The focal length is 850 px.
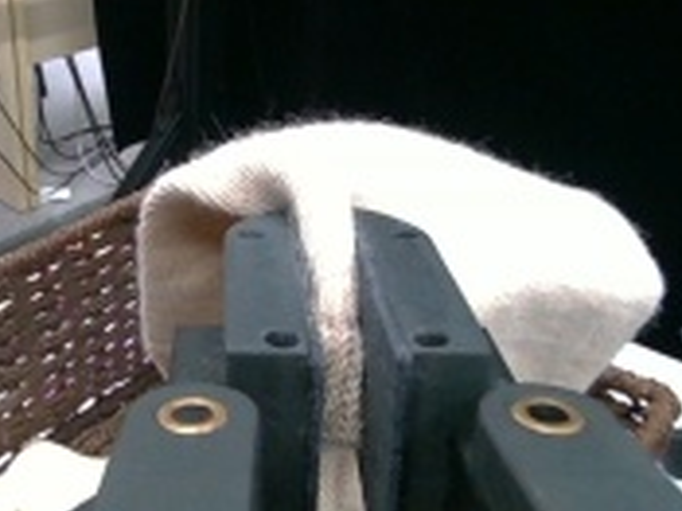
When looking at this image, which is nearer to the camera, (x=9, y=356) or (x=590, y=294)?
(x=590, y=294)

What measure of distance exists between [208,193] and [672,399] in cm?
26.0

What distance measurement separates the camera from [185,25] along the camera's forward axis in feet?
4.959

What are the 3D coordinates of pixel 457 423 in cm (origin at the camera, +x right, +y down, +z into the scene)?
(1.1, 1.6, 8.3)

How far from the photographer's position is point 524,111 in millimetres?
1350

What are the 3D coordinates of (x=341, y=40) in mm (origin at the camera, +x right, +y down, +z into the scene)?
(-5, -388, 1532)

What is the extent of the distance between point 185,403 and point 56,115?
6.333ft

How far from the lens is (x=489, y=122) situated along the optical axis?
139.7 cm

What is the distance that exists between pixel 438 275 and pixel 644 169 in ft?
4.089

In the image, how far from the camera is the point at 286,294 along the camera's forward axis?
90mm

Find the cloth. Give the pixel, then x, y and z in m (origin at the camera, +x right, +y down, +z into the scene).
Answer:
(520, 243), at (0.024, -0.002, 0.120)

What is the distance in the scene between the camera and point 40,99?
5.908ft

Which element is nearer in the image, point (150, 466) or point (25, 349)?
point (150, 466)

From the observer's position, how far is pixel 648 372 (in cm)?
54.4

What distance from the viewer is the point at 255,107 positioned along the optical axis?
1.676 m

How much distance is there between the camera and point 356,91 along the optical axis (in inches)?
60.97

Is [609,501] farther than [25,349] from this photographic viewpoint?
No

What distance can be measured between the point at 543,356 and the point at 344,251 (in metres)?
0.033
